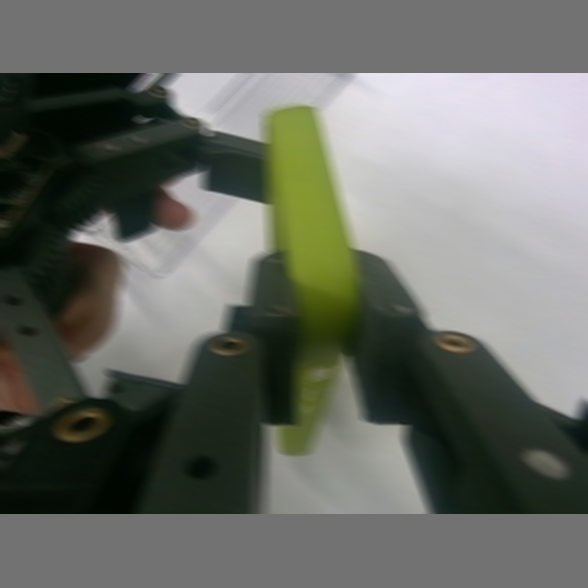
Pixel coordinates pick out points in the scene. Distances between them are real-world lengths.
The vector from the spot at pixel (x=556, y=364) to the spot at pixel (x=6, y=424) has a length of 22.9 centimeters.
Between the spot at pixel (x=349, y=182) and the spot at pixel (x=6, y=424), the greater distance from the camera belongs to the spot at pixel (x=349, y=182).
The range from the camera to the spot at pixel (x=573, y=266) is 21.9 centimeters.
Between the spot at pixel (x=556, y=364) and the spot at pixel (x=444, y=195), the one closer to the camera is the spot at pixel (x=556, y=364).
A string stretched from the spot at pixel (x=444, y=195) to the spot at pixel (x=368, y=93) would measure 12.7 centimeters.
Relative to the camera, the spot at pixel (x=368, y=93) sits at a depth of 33.3 centimeters.
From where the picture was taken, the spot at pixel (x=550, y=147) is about 25.5 centimeters away.
